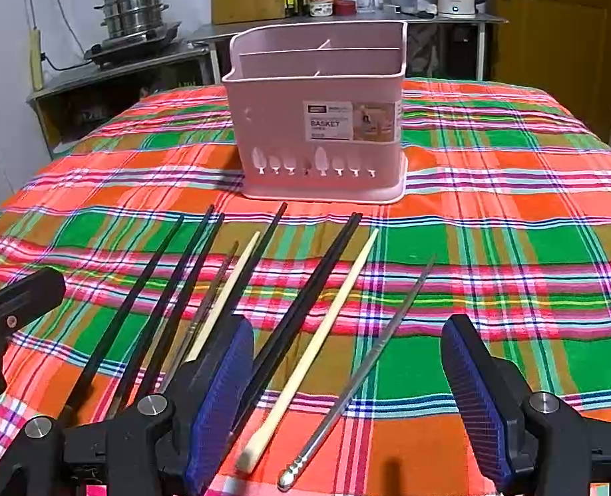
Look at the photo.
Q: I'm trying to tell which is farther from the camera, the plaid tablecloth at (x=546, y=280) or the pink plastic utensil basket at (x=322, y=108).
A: My answer is the pink plastic utensil basket.
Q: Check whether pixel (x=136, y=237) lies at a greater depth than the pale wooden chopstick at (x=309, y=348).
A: Yes.
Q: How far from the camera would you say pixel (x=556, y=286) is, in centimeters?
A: I'd say 23.2 cm.
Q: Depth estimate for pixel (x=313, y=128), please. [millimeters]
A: 316 mm from the camera.
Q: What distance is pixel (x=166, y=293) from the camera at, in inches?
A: 10.9 in or so.
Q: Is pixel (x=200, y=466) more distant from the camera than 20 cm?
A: No.
